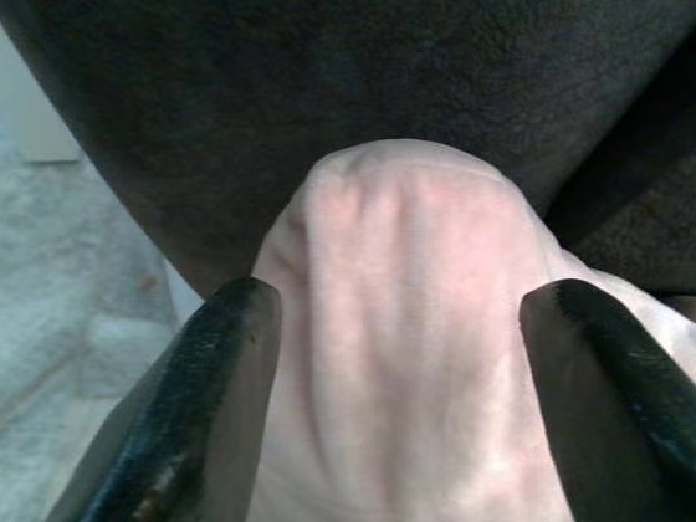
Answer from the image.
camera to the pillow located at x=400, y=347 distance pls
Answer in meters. 0.121m.
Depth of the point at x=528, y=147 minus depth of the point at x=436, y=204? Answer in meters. That's about 0.054m.
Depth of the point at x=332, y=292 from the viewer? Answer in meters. Approximately 0.122m.
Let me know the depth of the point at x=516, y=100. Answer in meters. That's 0.161m.
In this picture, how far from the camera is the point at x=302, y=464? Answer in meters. About 0.140m from the camera.
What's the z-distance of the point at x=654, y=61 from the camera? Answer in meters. The camera is 0.160m from the point at x=654, y=61.
